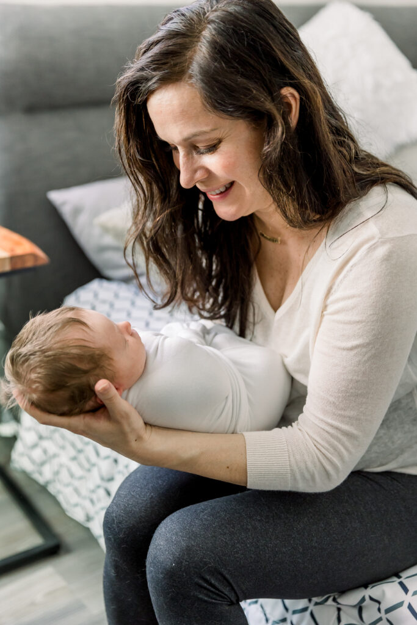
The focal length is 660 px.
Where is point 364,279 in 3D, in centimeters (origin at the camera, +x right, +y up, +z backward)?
(22, 5, -93)

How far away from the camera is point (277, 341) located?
117cm

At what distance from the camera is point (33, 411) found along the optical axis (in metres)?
0.97

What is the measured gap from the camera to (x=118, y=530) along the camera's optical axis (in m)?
1.08

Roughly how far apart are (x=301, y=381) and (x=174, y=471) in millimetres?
271

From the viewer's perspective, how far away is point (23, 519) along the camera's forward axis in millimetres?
1746

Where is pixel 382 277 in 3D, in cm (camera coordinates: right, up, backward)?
(24, 5, -92)

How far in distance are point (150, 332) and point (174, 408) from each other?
0.53 ft

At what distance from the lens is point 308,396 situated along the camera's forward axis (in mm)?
1018

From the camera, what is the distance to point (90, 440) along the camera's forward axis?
5.19ft

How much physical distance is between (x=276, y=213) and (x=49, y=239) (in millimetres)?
1049

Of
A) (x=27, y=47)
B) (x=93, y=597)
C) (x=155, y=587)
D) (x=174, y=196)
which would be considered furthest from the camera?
(x=27, y=47)

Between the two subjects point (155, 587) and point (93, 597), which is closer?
point (155, 587)

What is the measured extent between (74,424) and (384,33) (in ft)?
6.01

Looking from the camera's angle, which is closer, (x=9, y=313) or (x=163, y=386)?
(x=163, y=386)

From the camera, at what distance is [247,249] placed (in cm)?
125

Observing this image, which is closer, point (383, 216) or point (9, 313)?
point (383, 216)

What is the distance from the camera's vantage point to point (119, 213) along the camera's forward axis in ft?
6.20

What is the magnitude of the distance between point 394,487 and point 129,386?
45cm

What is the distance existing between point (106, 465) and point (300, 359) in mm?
617

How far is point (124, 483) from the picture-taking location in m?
1.16

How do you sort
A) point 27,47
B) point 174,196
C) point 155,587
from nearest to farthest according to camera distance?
point 155,587 < point 174,196 < point 27,47

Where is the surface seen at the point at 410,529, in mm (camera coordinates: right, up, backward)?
(311, -334, -1018)
